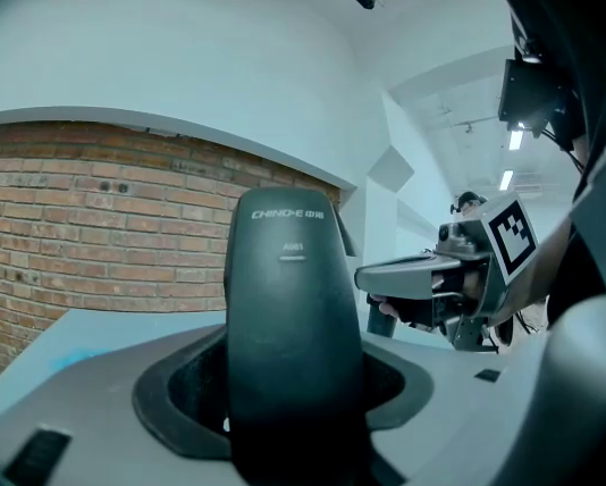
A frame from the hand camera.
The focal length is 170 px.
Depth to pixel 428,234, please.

I'd estimate 95.1 inches.

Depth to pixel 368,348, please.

I'd estimate 3.0 inches.

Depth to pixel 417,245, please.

I'd estimate 82.9 inches.

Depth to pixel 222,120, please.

I'd estimate 18.6 inches.

